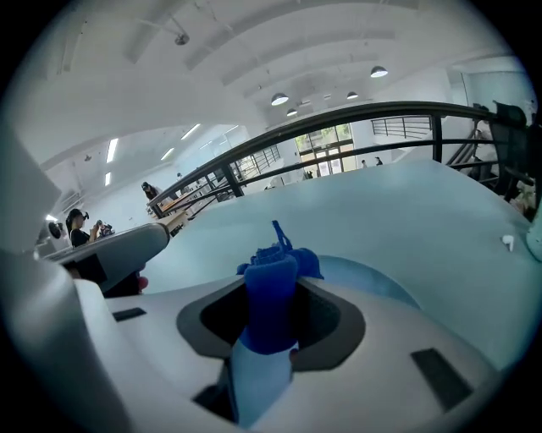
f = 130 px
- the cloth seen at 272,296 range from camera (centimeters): 7.8
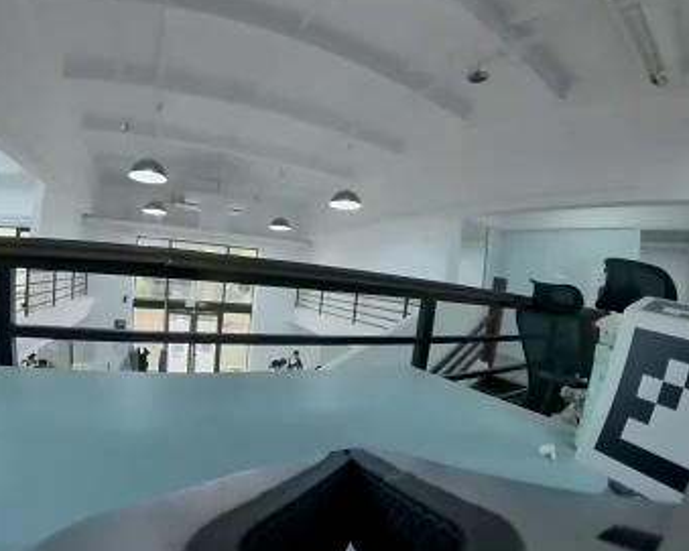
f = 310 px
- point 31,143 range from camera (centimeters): 262.3
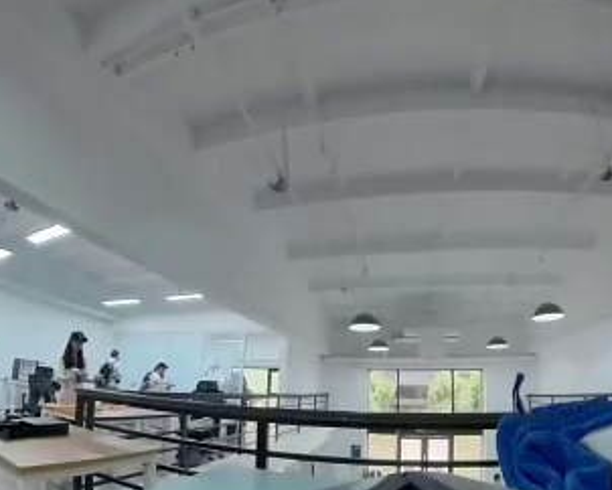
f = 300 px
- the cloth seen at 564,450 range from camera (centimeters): 10.3
